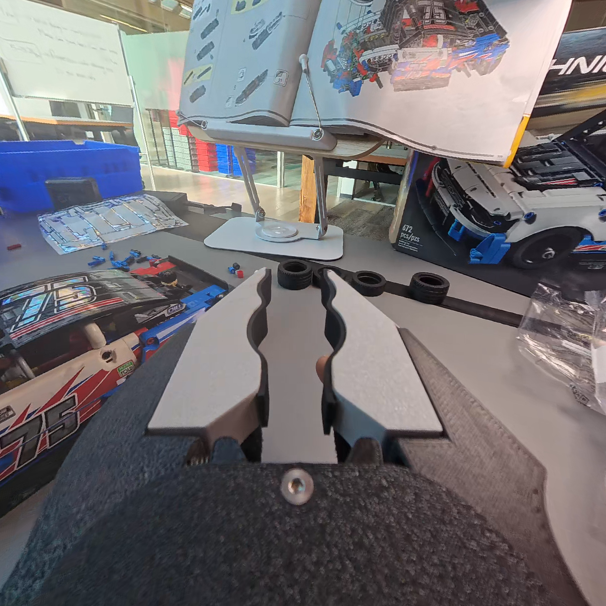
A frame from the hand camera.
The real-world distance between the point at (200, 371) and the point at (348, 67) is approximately 35.0 cm.
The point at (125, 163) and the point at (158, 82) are 519.7 cm apart.
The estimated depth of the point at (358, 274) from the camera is 35.1 cm.
